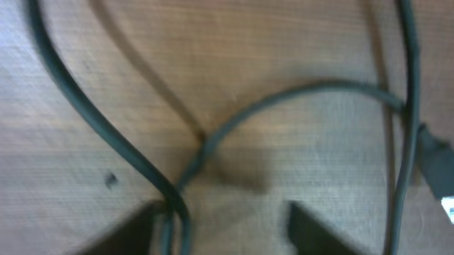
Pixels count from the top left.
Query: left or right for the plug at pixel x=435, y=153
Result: Hmm, right.
